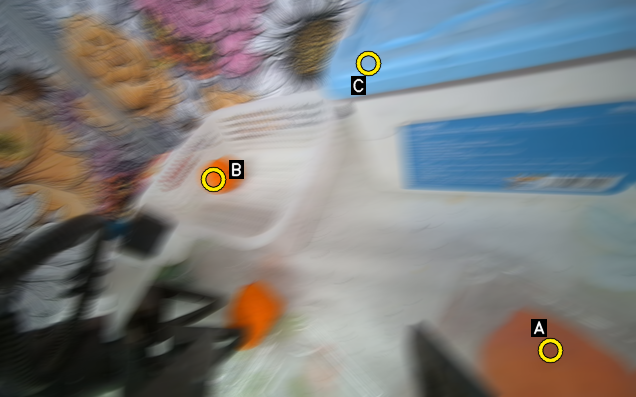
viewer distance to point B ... 0.46m
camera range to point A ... 0.14m
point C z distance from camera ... 0.20m
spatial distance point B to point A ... 0.50m
